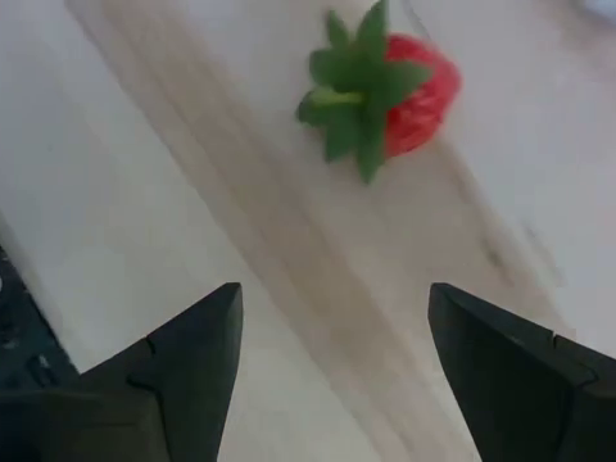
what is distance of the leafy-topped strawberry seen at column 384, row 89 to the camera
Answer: About 0.114 m
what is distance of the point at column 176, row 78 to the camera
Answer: About 0.127 m
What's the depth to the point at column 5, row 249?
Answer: About 0.134 m
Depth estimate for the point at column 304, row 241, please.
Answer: About 0.126 m
